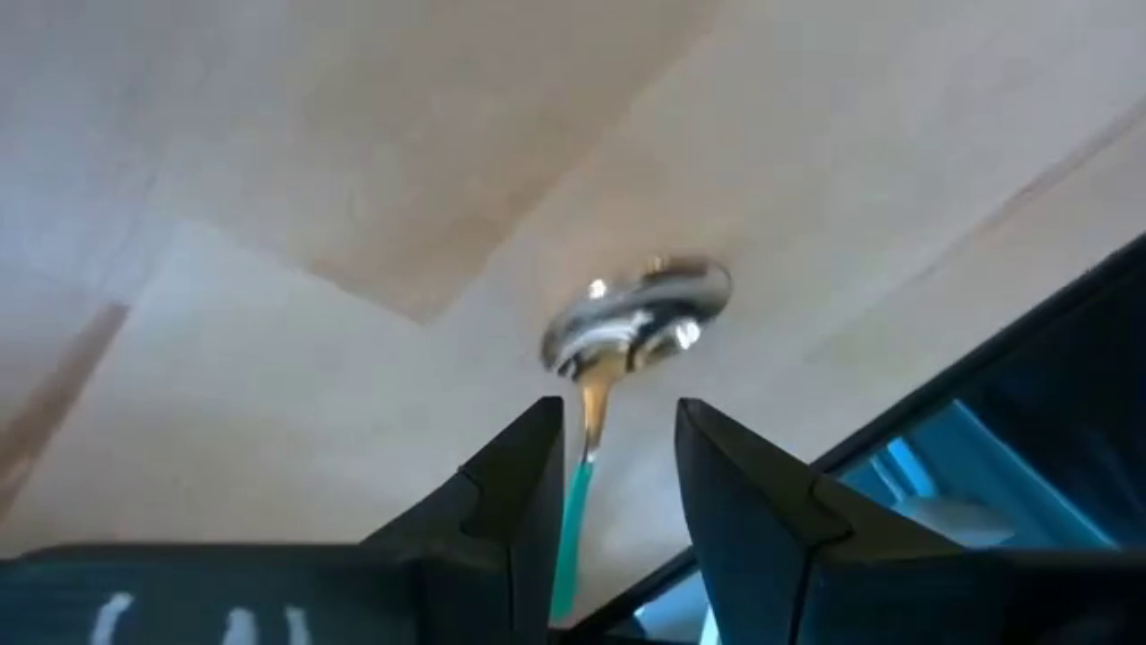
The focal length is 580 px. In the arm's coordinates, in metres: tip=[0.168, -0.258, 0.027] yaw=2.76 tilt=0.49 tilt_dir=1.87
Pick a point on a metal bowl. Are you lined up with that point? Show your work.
Metal bowl: at (640, 321)
Where the gripper would land: (559, 288)
Offset right in the image ≈ 0.022 m
Offset up in the image ≈ -0.014 m
Image right, in the arm's axes = (cos(yaw), sin(yaw)) = (cos(2.76), sin(2.76)) = (-0.928, 0.372)
Image up, in the arm's axes = (-sin(yaw), cos(yaw)) = (-0.372, -0.928)
Move = offset right · image right + offset up · image up = 0.022 · (-0.928, 0.372) + (-0.014) · (-0.372, -0.928) = (-0.015, 0.021) m
New position = tip + move = (0.168, -0.258) + (-0.015, 0.021) = (0.153, -0.237) m
Length of the move = √((-0.015)² + 0.021²) = 0.026 m
Lined up (within 0.02 m)? 0.026 ≥ 0.02, so no
